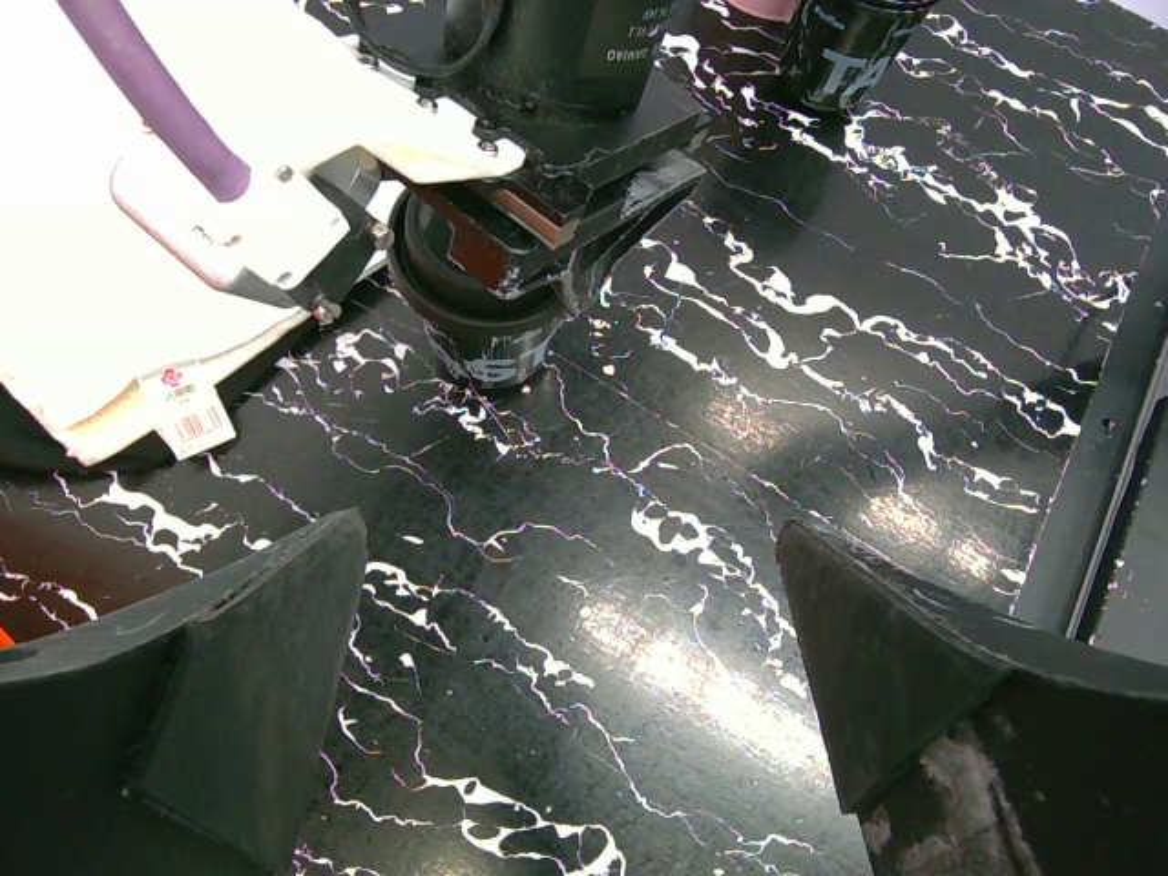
What is the depth value of the barcode label seen at 192,418?
Options: 6.7 cm | 11.7 cm | 20.5 cm | 35.9 cm
Answer: 35.9 cm
What is the maximum extent of the barcode label seen at 192,418?
Options: 2.1 cm | 3.1 cm | 4.5 cm
Answer: 4.5 cm
